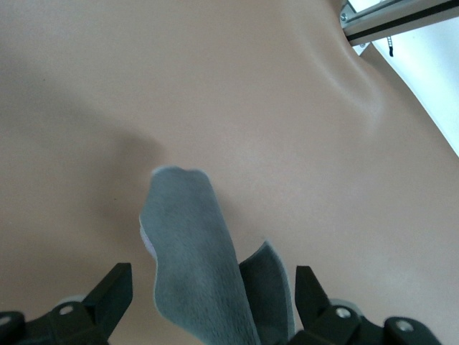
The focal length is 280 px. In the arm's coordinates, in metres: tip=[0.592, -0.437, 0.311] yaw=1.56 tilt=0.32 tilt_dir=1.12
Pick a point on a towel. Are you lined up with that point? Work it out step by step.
Towel: at (226, 302)
Going straight down, the gripper lands at: (211, 274)
Error right in the image ≈ 0.005 m
Error up in the image ≈ -0.010 m
Image right, in the arm's axes = (cos(yaw), sin(yaw)) = (cos(1.56), sin(1.56)) = (0.011, 1.000)
Image up, in the arm's axes = (-sin(yaw), cos(yaw)) = (-1.000, 0.011)
Move = error right × image right + error up × image up = 0.005 × (0.011, 1.000) + (-0.010) × (-1.000, 0.011) = (0.010, 0.005) m
Goal = tip + move = (0.592, -0.437) + (0.010, 0.005) = (0.602, -0.432) m
Distance to move = √(0.010² + 0.005²) = 0.011 m
Lined up (within 0.02 m)? 0.011 < 0.02, so yes
